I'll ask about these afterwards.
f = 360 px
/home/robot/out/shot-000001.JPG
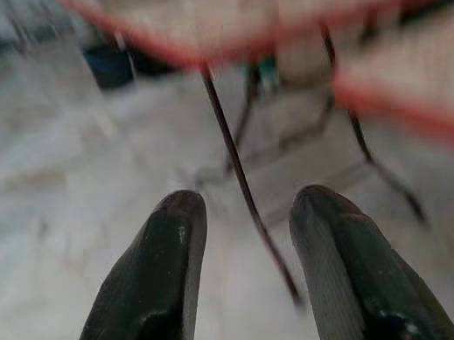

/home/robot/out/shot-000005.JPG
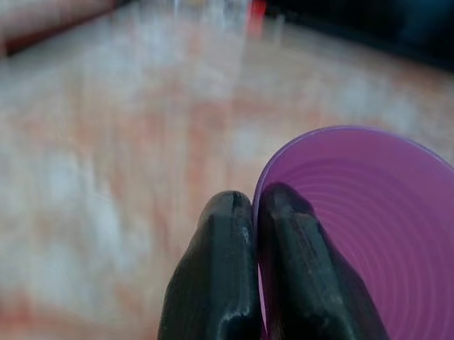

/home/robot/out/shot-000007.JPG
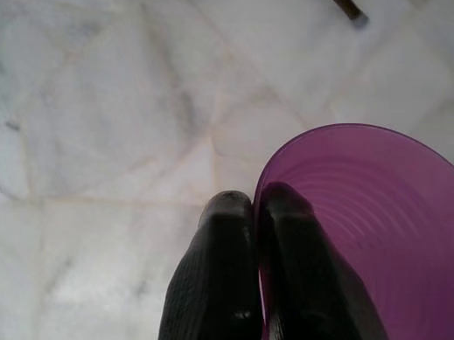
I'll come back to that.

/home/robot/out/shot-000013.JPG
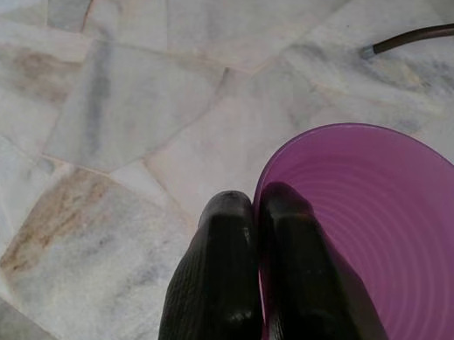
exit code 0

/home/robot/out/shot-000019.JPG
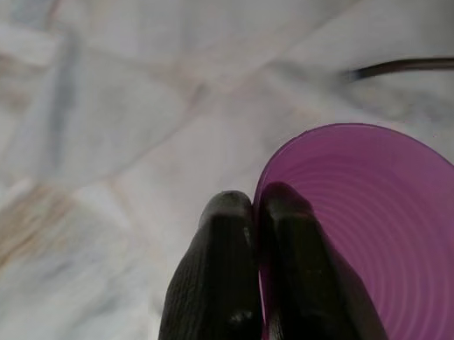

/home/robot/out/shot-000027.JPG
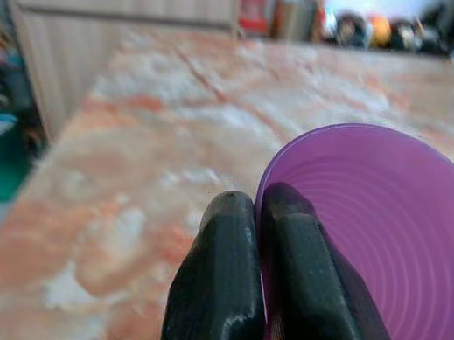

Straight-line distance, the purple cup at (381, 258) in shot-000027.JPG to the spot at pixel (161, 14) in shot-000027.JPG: 0.91 metres.
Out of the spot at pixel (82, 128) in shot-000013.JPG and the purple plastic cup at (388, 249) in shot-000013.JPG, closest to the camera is the purple plastic cup at (388, 249) in shot-000013.JPG.
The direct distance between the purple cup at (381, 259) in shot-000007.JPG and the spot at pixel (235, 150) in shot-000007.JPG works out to 0.54 metres.
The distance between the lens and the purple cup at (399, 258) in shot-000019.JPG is 0.12 metres.
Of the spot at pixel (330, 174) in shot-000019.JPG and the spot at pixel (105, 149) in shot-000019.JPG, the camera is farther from the spot at pixel (105, 149) in shot-000019.JPG.
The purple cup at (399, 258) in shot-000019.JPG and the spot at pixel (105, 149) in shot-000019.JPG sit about 0.73 metres from each other.
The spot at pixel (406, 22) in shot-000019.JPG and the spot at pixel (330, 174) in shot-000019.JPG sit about 0.86 metres from each other.
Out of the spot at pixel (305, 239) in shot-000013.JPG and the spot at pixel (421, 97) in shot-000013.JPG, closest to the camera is the spot at pixel (305, 239) in shot-000013.JPG.
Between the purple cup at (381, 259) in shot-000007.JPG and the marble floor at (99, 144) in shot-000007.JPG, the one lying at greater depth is the marble floor.
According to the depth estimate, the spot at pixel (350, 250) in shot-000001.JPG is 0.07 metres from the camera.
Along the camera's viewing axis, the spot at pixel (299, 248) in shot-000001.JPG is 0.10 metres out.
